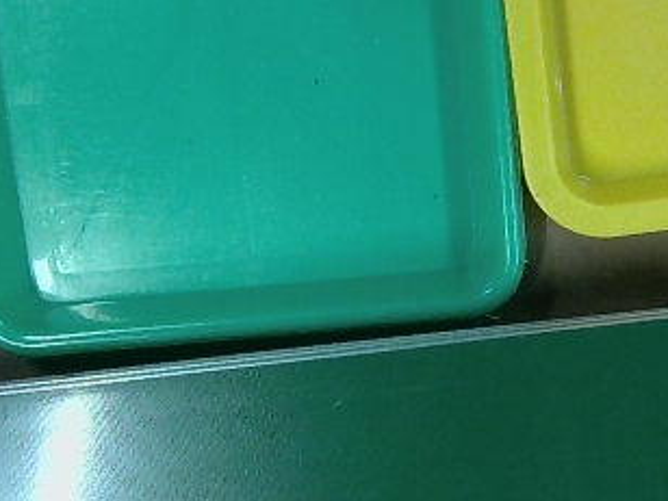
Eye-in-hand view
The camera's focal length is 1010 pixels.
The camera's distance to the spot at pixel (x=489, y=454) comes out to 0.414 metres.
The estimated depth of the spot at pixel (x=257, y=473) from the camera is 0.424 metres.
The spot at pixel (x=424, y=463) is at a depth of 0.417 metres.
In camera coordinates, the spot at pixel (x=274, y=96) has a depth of 0.474 metres.
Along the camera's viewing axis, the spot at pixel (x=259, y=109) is 0.476 metres out.
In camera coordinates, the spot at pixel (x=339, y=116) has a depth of 0.473 metres.
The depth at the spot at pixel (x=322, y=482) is 0.422 metres.
